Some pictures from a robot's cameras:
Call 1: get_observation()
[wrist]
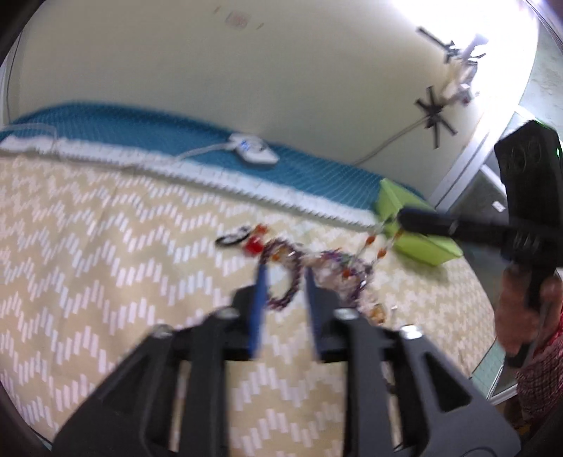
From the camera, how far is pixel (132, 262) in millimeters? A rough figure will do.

The distance between the lens and pixel (132, 262) is 132 millimeters.

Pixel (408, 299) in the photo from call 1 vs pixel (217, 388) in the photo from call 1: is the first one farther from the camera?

yes

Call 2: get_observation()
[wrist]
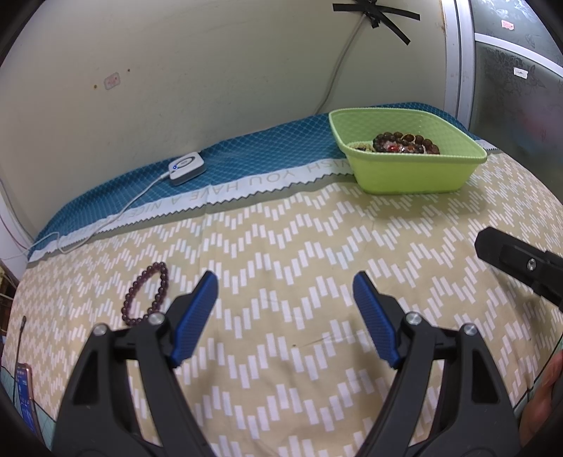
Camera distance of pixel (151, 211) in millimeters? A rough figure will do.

Seen from the camera, pixel (151, 211) lies at a depth of 254 millimeters.

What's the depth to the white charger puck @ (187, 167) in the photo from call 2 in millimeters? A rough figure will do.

From where the picture was taken, the white charger puck @ (187, 167) in the photo from call 2 is about 307 millimeters away.

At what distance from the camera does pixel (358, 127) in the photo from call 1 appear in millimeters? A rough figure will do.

The depth of pixel (358, 127) in the photo from call 1 is 415 millimeters.

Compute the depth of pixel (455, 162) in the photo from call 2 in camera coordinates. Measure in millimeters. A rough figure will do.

Pixel (455, 162) in the photo from call 2 has a depth from the camera of 144 millimeters.

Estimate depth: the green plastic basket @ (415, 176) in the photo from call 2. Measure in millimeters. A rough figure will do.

The distance between the lens and the green plastic basket @ (415, 176) in the photo from call 2 is 172 millimeters.

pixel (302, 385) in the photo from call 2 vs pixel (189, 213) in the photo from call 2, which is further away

Between pixel (302, 385) in the photo from call 2 and pixel (189, 213) in the photo from call 2, the object deeper in the scene is pixel (189, 213) in the photo from call 2.

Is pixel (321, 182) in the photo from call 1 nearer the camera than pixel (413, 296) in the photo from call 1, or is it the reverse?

When pixel (321, 182) in the photo from call 1 and pixel (413, 296) in the photo from call 1 are compared by distance to the camera, the closer is pixel (413, 296) in the photo from call 1.

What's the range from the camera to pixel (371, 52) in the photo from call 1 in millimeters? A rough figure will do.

From the lens, pixel (371, 52) in the photo from call 1 is about 292 millimeters away.

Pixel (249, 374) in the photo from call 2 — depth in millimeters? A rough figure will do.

The image puts pixel (249, 374) in the photo from call 2 at a depth of 105 millimeters.

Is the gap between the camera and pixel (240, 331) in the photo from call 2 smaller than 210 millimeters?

yes

